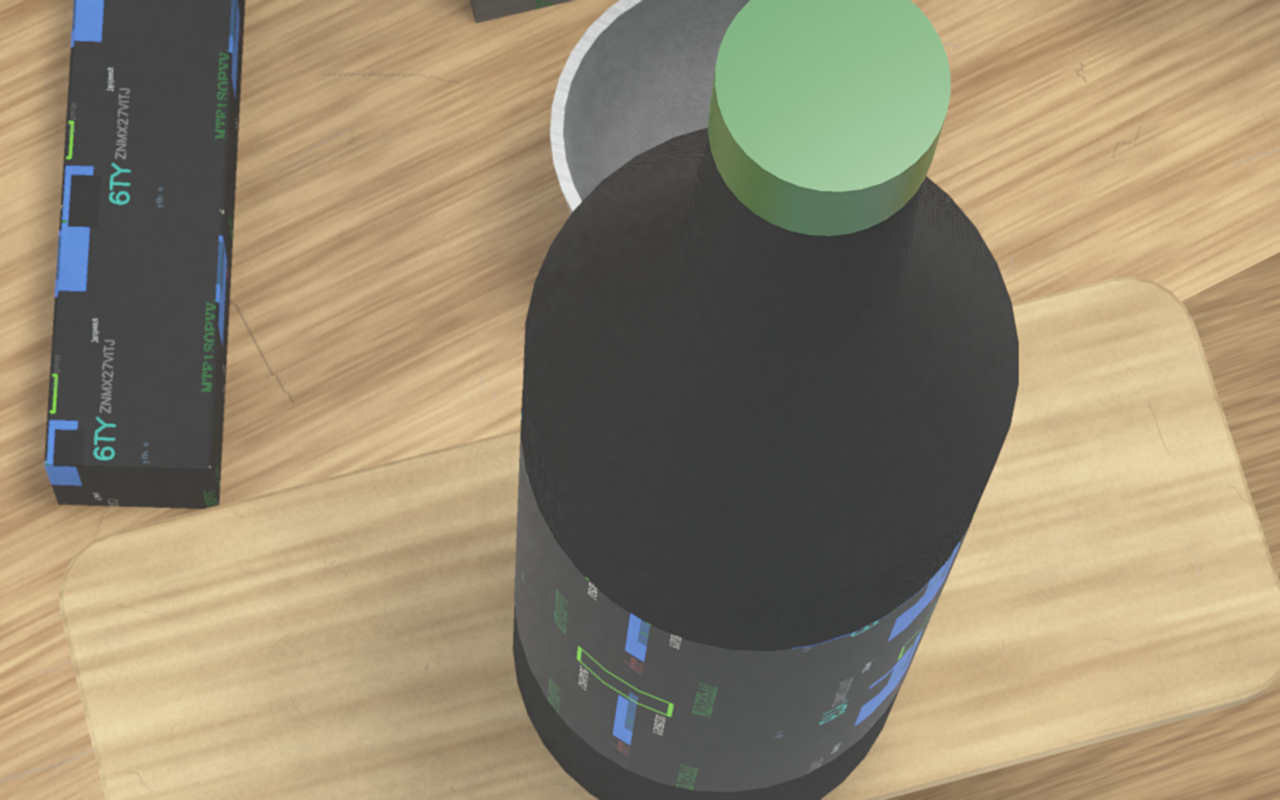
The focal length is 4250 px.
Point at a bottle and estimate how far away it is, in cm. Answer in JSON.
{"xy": [757, 420], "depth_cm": 60.8}
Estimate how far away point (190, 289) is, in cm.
105.5
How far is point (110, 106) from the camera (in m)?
1.07
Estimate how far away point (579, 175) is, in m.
1.04
